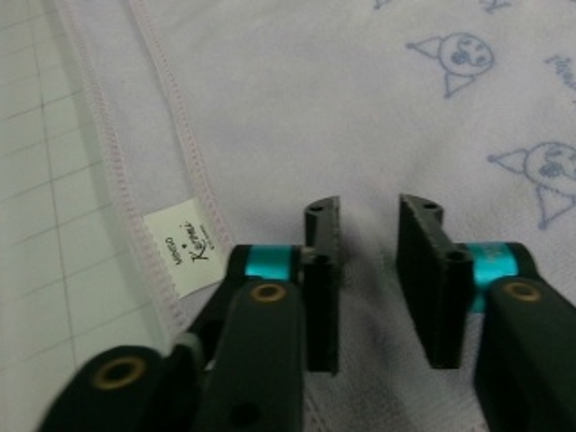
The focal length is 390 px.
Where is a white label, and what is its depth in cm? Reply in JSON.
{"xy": [184, 245], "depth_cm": 12.3}
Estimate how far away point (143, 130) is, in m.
0.145
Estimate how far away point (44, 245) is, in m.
0.123
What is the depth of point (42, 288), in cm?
11.6
